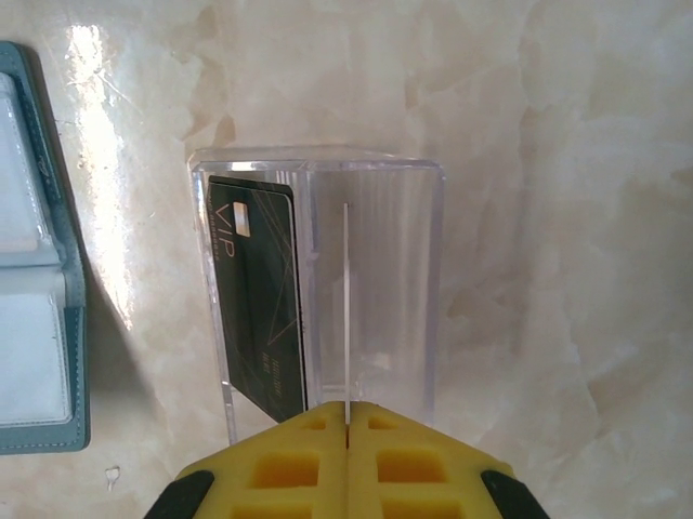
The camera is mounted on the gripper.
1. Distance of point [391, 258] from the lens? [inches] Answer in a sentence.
The scene depth at point [391, 258] is 6.8 inches.
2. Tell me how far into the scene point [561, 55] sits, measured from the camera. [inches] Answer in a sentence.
From the viewpoint of this photo, point [561, 55] is 5.9 inches away.
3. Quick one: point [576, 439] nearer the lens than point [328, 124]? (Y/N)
N
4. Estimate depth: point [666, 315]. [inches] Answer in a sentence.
The distance from the camera to point [666, 315] is 7.1 inches.
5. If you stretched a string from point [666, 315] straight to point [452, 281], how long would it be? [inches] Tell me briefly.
Straight-line distance, point [666, 315] to point [452, 281]: 3.7 inches.
